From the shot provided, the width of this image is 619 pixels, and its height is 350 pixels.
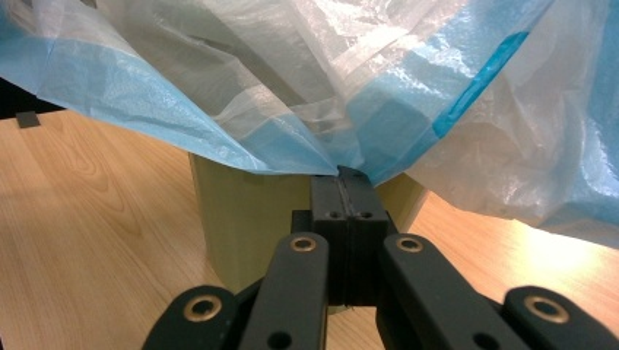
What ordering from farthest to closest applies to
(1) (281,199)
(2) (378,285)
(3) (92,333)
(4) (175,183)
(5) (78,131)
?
1. (5) (78,131)
2. (4) (175,183)
3. (3) (92,333)
4. (1) (281,199)
5. (2) (378,285)

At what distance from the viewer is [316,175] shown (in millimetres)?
110

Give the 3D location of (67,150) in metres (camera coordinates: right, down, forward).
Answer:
(-0.286, -0.028, 0.374)

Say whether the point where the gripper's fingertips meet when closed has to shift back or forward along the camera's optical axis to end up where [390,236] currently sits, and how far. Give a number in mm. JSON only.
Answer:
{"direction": "back", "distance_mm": 39}

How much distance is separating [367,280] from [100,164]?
379mm

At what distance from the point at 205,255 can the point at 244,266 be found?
8.5cm

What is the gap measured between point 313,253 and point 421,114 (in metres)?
0.054

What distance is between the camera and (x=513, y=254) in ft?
1.050

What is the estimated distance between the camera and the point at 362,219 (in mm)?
77

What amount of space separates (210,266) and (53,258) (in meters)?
0.122

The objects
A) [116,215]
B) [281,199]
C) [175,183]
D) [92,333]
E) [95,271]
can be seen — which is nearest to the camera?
[281,199]

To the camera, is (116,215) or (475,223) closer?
(116,215)

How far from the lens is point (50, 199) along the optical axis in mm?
303

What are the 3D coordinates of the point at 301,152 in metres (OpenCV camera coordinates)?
(-0.002, -0.008, 0.109)

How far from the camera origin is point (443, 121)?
0.304 feet

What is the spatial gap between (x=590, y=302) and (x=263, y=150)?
1.105 feet

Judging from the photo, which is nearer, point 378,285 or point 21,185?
point 378,285

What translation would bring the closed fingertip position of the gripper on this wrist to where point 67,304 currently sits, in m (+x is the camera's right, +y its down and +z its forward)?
(-0.177, 0.084, 0.108)

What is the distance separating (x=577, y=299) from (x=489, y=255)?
74mm

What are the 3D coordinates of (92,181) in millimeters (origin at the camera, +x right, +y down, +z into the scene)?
(-228, 8, 333)

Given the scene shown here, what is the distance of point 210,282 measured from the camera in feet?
0.815

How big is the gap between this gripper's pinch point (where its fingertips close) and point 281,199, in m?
0.044

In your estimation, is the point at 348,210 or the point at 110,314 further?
the point at 110,314

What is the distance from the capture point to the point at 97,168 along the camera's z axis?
0.352 m

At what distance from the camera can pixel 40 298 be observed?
0.725 ft

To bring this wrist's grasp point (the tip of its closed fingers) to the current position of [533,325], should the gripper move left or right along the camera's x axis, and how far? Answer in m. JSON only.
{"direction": "right", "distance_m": 0.027}

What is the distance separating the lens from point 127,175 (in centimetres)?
34.8
